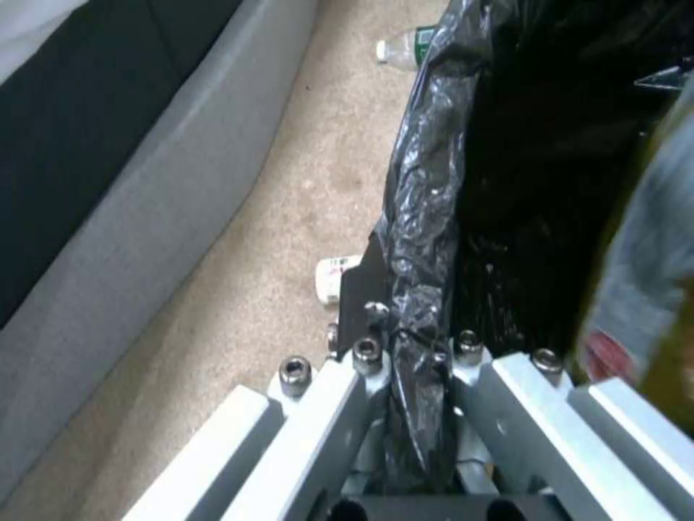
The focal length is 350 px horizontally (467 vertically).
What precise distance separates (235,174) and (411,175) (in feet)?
1.687

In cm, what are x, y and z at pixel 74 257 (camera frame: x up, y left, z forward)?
(0.5, 30.5, 39.1)

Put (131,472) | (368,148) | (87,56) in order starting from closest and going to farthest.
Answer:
(87,56) < (131,472) < (368,148)

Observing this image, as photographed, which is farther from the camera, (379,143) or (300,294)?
(379,143)

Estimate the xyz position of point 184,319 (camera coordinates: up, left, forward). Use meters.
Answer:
(-0.062, 0.238, 0.517)

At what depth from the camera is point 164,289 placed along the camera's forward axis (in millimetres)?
523

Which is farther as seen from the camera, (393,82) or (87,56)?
(393,82)

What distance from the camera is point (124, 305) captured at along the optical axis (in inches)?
18.64

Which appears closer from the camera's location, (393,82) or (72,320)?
(72,320)

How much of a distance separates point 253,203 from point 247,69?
0.533 feet

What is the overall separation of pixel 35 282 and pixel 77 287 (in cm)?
5.2

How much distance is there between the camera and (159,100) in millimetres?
450

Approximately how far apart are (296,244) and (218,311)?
0.451ft

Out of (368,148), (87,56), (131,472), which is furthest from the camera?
(368,148)

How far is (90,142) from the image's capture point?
14.76 inches

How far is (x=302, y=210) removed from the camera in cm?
58.2

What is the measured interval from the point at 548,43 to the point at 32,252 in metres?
0.446

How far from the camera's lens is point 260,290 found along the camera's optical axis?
51.9 cm

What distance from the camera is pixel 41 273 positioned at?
35.9 centimetres

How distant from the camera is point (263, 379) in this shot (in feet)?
1.474

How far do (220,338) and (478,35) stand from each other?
1.485ft

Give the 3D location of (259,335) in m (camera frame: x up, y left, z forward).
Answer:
(-0.074, 0.119, 0.483)

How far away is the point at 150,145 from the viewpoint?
0.440 metres
